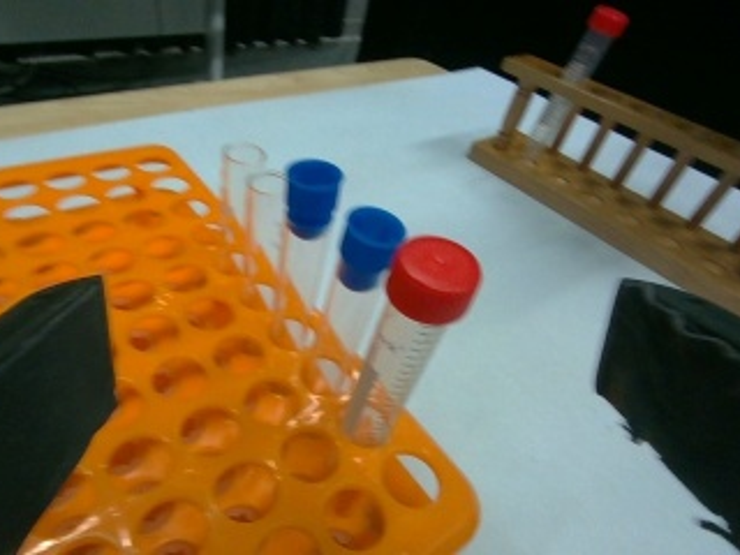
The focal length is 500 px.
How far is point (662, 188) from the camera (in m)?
0.37
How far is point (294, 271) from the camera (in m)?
0.16
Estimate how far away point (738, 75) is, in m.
0.81
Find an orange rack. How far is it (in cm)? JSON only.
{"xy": [220, 470], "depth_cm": 14.7}
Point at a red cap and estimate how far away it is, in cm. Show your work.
Pixel: (435, 271)
Opposite edges: (392, 266), (473, 293)
Size in pixels = sqrt((473 - 392)**2 + (293 - 266)**2) = 85 px
Physical size ~ 1.9 cm
Depth = focal length * physical size / size in pixels = 500 * 1.9 / 85 = 11.2 cm
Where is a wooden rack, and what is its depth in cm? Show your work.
Pixel: (706, 262)
Opposite edges: (619, 248), (675, 116)
Size in pixels = sqrt((675 - 619)**2 + (248 - 116)**2) = 143 px
Physical size ~ 9.2 cm
Depth = focal length * physical size / size in pixels = 500 * 9.2 / 143 = 32.2 cm
